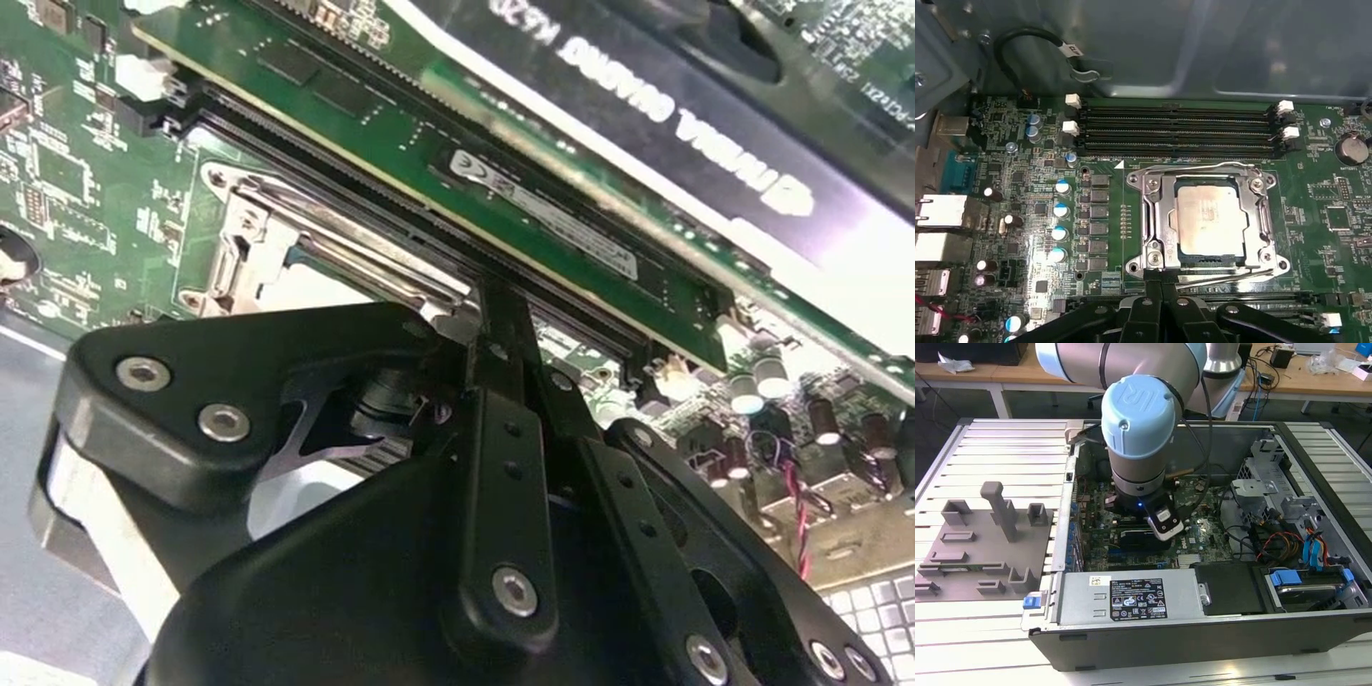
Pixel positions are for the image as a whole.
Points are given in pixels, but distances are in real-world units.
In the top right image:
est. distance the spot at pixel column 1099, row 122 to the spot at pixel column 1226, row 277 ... 5.2 inches
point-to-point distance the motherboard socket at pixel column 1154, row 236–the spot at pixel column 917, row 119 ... 5.9 inches
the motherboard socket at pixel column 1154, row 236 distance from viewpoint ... 6.9 inches
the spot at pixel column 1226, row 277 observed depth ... 6.8 inches
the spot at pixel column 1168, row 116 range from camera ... 8.0 inches
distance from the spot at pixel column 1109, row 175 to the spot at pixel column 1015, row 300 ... 3.7 inches
